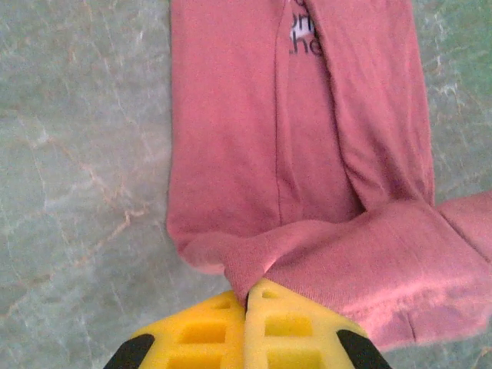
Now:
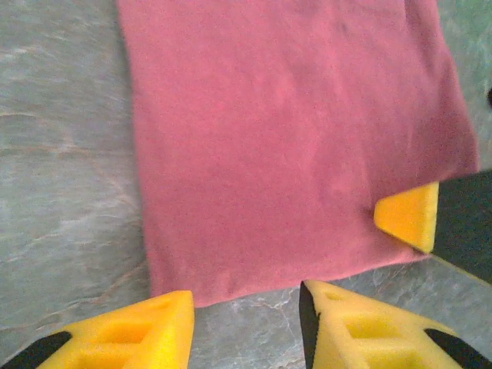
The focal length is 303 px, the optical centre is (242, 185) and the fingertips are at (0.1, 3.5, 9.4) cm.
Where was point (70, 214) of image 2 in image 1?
[50, 194]
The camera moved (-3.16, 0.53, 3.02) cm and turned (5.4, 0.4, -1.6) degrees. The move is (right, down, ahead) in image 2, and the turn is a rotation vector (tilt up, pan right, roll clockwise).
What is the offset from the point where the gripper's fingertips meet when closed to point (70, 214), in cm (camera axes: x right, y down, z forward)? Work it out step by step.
Match in image 1: (50, 194)
Lens distortion: small
Without the rotation = (50, 194) rotated by (-5.4, -0.4, 1.6) degrees = (45, 217)
Shift in x = 45 - 70 = -25 px
Pixels from centre = 45 - 242 = -197 px
Depth = (focal length × move right - pixels from centre × move ahead) / shift = (303 × (-3.16) - (-197) × 3.02) / (-25) = (-957.48 - (-594.94)) / (-25) = -362.54 / (-25) = 14.5 cm
Right of the camera = (x - centre x) × depth / focal length = (70 - 242) × 14.5 / 303 = -8.2 cm
Down from the camera = (y - centre y) × depth / focal length = (214 - 185) × 14.5 / 303 = 1.4 cm
Offset = (right, down, depth) - fingertips = (-8.2, 1.4, 14.5) - (0.1, 3.5, 9.4) = (-8.3, -2.1, 5.1) cm
Is that point where the fingertips would close? no
